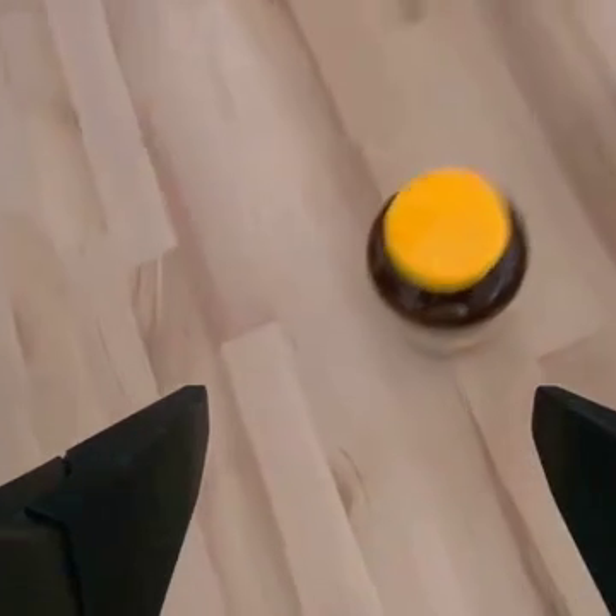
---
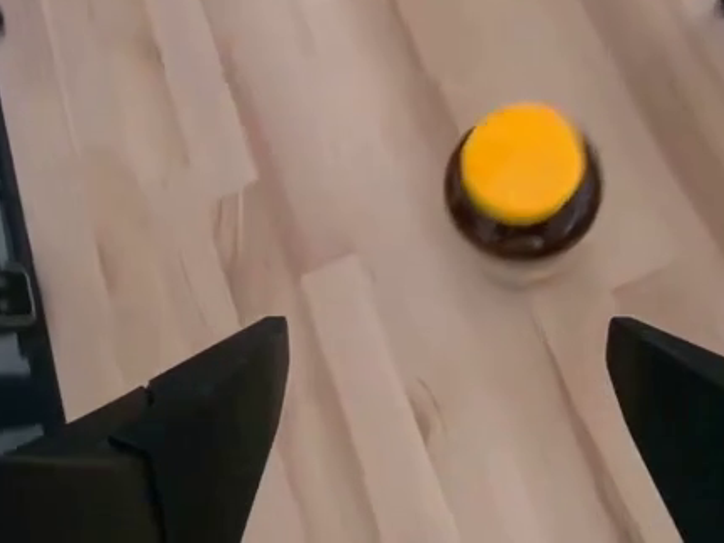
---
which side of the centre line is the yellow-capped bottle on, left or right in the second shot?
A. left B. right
B.
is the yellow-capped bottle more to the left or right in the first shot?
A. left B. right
B.
